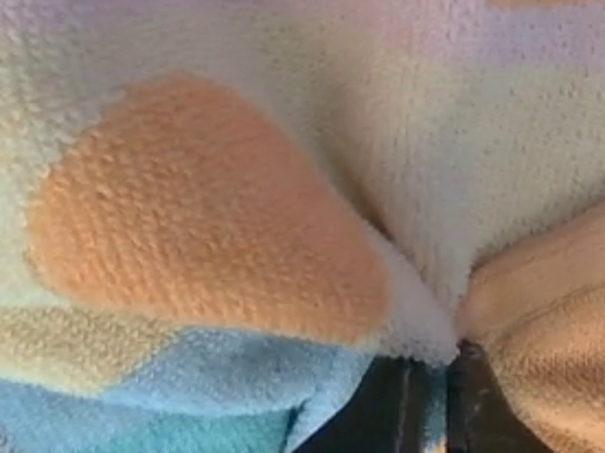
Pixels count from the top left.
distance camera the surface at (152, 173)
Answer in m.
0.109
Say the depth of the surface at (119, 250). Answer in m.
0.109
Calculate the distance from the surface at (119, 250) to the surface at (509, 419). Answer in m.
0.051
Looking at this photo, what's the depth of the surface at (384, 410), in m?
0.105
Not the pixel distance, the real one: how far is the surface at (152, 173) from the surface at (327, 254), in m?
0.025
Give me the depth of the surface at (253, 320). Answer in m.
0.115
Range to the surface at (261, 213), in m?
0.114
